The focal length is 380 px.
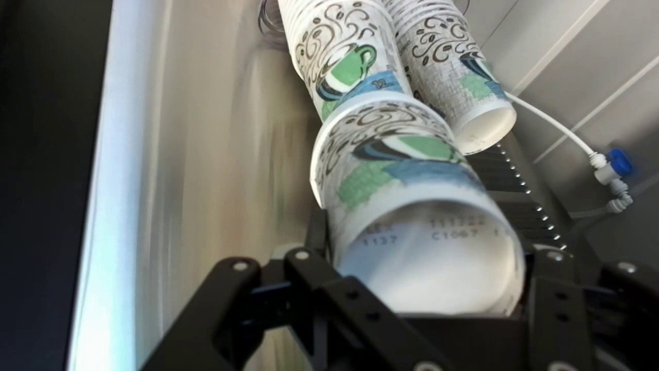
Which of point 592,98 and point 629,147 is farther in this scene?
point 592,98

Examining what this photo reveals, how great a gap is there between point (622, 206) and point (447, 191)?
0.458 meters

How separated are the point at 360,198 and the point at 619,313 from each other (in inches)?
3.29

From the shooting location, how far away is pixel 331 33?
0.227m

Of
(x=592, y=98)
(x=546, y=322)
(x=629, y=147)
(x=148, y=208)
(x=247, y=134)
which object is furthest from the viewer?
(x=592, y=98)

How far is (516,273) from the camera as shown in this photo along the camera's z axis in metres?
0.121

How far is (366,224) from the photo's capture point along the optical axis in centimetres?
11.3

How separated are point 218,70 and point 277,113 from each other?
0.065 metres

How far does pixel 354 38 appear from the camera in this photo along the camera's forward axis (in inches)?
8.84

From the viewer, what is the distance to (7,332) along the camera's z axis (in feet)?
0.593

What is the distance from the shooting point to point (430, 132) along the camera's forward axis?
0.518ft

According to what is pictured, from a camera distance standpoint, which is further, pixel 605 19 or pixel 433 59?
pixel 605 19

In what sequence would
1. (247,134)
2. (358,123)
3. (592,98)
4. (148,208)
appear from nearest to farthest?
(358,123)
(148,208)
(247,134)
(592,98)

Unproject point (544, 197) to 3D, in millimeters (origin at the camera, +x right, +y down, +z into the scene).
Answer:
(253, 12, 450)

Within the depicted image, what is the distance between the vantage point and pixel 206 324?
0.090 meters

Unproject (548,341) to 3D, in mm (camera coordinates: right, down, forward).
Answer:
(44, 31, 76)

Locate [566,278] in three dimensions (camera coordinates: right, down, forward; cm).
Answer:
(6.7, 2.6, 10.8)

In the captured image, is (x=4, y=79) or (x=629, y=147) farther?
(x=629, y=147)

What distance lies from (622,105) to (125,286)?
542mm

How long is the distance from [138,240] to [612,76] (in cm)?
53.9

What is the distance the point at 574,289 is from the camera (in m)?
0.096

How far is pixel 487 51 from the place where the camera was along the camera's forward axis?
60.4 centimetres

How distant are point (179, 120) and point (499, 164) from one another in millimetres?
360
